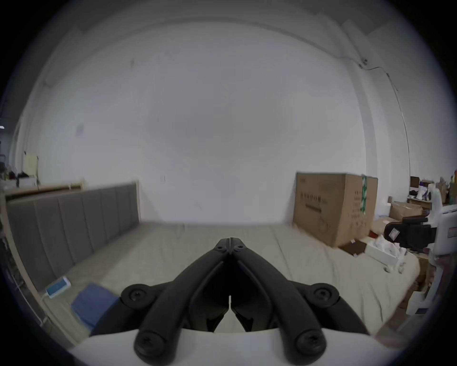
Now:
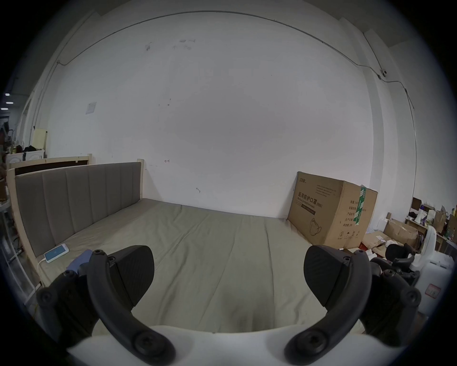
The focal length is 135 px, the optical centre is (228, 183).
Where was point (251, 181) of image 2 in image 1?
[251, 190]
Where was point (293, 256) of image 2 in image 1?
[309, 258]
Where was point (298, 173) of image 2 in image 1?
[297, 174]
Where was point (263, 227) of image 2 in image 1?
[271, 235]
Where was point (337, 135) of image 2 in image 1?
[328, 130]
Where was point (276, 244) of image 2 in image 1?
[289, 249]
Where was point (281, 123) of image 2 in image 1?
[273, 127]
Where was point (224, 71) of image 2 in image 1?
[210, 82]
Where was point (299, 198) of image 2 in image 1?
[302, 198]
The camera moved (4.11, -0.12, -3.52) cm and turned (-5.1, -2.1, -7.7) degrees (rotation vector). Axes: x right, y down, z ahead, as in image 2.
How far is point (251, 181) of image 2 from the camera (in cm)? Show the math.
Match in image 1: (251, 190)
Lens distortion: small
Without the rotation = (251, 190) rotated by (5.1, 2.1, 7.7) degrees = (256, 181)
Disparity in x = 256 - 251 = 5 px, too small to triangulate
Estimated depth ≈ 122.9 cm
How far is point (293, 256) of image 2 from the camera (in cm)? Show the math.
Match in image 1: (309, 258)
Lens distortion: too large to triangulate
Estimated depth ≈ 65.0 cm
